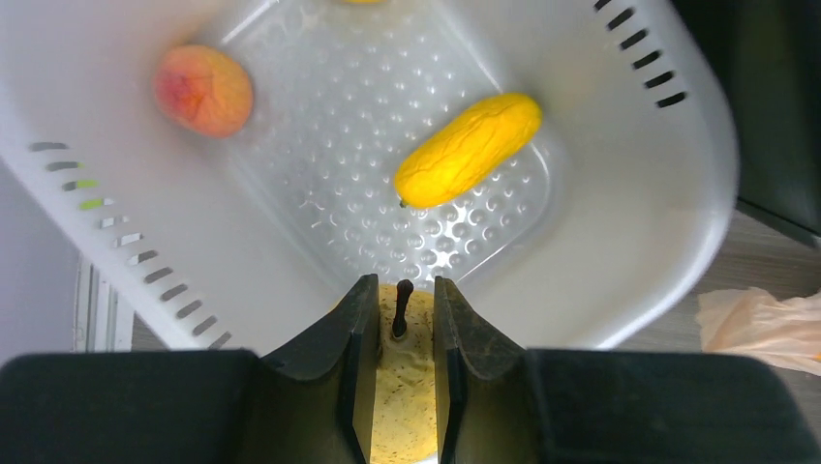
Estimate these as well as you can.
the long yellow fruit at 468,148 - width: 4.8 centimetres.
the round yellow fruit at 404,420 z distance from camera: 14.5 centimetres.
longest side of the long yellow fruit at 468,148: 12.2 centimetres.
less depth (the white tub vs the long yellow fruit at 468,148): The white tub.
